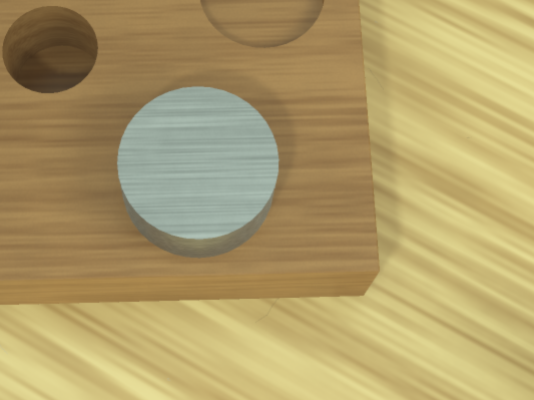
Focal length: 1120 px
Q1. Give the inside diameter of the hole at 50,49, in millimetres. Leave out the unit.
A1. 36

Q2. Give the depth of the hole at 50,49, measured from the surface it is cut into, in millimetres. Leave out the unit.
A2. 35

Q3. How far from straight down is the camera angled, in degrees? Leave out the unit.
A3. 18

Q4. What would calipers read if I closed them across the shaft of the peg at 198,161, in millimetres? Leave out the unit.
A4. 55

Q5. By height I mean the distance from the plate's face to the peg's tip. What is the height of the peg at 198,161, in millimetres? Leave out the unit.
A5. 25

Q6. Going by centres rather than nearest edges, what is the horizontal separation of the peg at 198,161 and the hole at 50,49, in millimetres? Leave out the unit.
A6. 77

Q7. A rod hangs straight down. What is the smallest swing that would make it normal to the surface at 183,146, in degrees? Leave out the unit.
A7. 0

